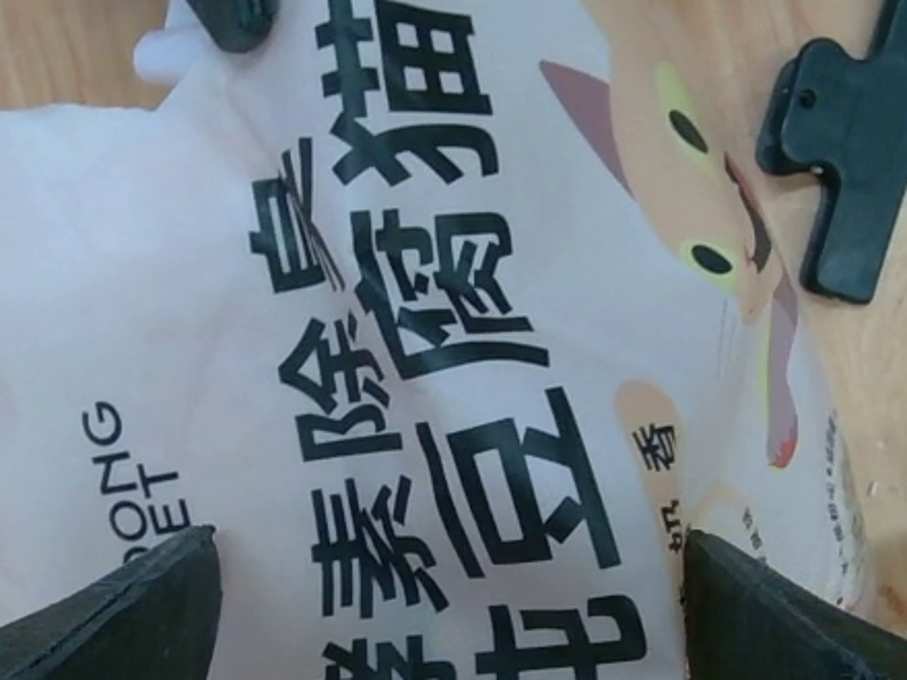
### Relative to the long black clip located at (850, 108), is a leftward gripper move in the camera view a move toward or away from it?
away from

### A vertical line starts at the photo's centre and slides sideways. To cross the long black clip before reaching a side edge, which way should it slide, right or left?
right

